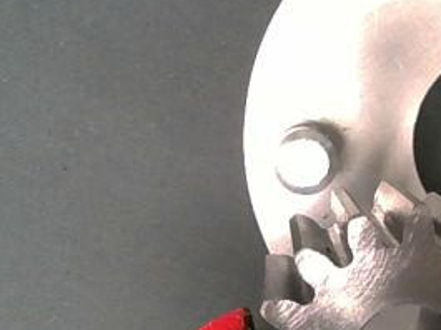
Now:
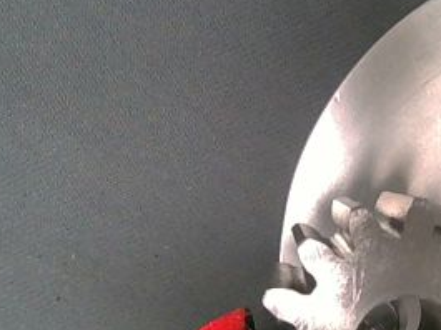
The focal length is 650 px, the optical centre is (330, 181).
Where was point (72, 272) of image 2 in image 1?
[77, 146]
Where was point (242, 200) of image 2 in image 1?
[215, 86]
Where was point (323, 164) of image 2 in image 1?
[280, 50]
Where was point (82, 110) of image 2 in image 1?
[83, 10]
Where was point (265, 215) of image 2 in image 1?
[234, 98]
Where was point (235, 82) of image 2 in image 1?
out of view
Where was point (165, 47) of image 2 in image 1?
out of view
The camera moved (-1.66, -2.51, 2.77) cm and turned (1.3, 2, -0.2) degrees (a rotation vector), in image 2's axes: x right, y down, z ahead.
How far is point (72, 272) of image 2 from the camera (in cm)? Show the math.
Match in image 1: (77, 146)
Lens distortion: small
Without the rotation = (77, 146) rotated by (-1.3, -2, 0.2) degrees = (51, 159)
Parallax in y = 159 - 272 = -113 px
Pixels from centre = 159 - 181 = -22 px
Depth = (focal length * move down - pixels from centre * move ahead) / parallax = (650 * (-2.51) - (-22) * 2.77) / (-113) = (-1631.5 - (-60.94)) / (-113) = -1570.56 / (-113) = 13.9 cm
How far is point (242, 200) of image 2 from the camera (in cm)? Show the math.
Match in image 1: (215, 86)
Lens distortion: small
Without the rotation = (215, 86) rotated by (-1.3, -2, 0.2) degrees = (192, 100)
Parallax in y = 100 - 200 = -100 px
Pixels from centre = 100 - 181 = -81 px
Depth = (focal length * move down - pixels from centre * move ahead) / parallax = (650 * (-2.51) - (-81) * 2.77) / (-100) = (-1631.5 - (-224.37)) / (-100) = -1407.13 / (-100) = 14.1 cm
